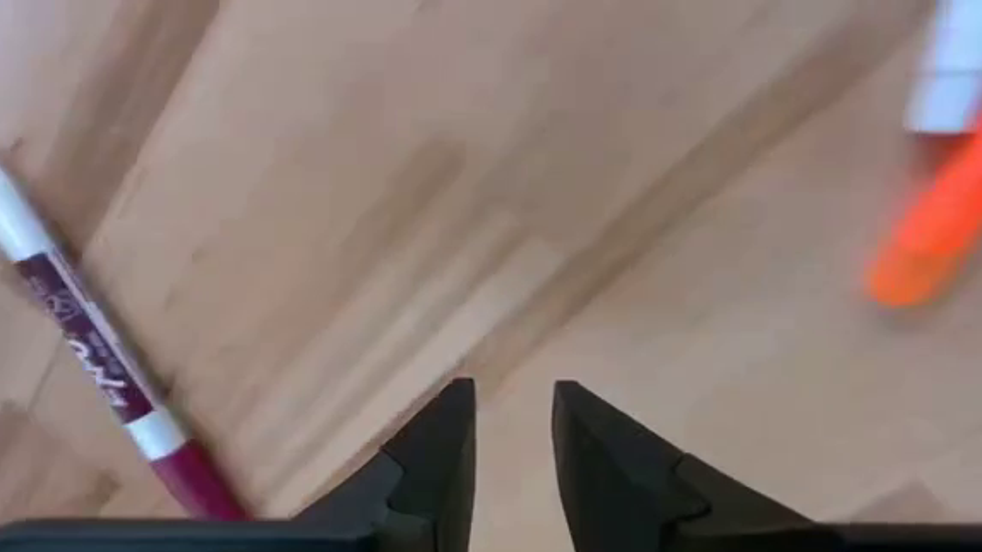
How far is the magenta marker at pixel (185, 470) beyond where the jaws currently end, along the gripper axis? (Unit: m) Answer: 0.040
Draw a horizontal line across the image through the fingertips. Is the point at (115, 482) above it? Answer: no
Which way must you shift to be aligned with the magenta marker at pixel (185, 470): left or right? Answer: left
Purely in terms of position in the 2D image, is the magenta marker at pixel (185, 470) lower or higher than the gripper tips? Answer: lower
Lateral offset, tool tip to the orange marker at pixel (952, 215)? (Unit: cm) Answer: right by 7.7
